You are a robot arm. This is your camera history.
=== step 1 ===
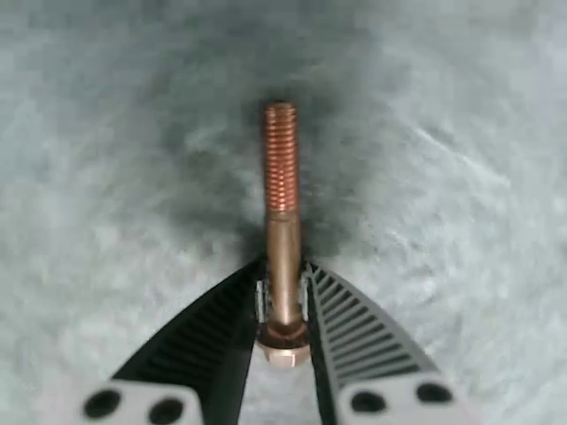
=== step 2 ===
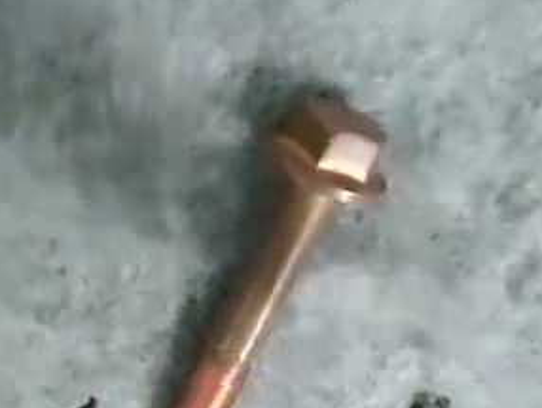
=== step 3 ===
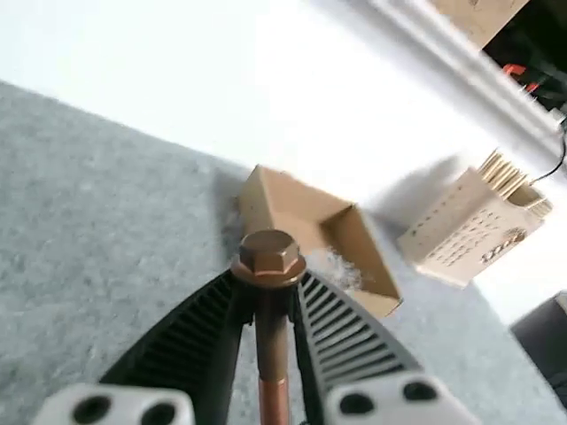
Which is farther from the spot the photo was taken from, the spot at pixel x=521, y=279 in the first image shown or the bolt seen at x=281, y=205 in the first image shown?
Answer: Between the spot at pixel x=521, y=279 in the first image shown and the bolt seen at x=281, y=205 in the first image shown, the object deeper in the scene is the spot at pixel x=521, y=279 in the first image shown.
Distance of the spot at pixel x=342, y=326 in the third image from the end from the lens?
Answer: The depth of the spot at pixel x=342, y=326 in the third image from the end is 9.4 cm.
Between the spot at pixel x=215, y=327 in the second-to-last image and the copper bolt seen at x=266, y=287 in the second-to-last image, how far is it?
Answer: In the real scene, the copper bolt seen at x=266, y=287 in the second-to-last image and the spot at pixel x=215, y=327 in the second-to-last image are separated by 1.4 cm, point to point.
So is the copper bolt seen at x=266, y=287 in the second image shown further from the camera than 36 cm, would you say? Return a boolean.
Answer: false
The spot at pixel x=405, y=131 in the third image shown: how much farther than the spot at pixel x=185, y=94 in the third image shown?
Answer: The range offset of the spot at pixel x=405, y=131 in the third image shown beyond the spot at pixel x=185, y=94 in the third image shown is 11.5 cm.
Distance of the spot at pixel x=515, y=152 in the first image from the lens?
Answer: The distance between the lens and the spot at pixel x=515, y=152 in the first image is 11.1 cm.
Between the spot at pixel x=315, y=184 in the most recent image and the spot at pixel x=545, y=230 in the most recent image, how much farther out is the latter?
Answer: How much farther the spot at pixel x=545, y=230 in the most recent image is than the spot at pixel x=315, y=184 in the most recent image from the camera: 22.4 cm.
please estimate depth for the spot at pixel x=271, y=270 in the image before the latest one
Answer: The distance between the lens and the spot at pixel x=271, y=270 in the image before the latest one is 14.5 cm.
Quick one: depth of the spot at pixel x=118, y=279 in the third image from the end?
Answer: Looking through the camera, the spot at pixel x=118, y=279 in the third image from the end is about 11.3 cm away.
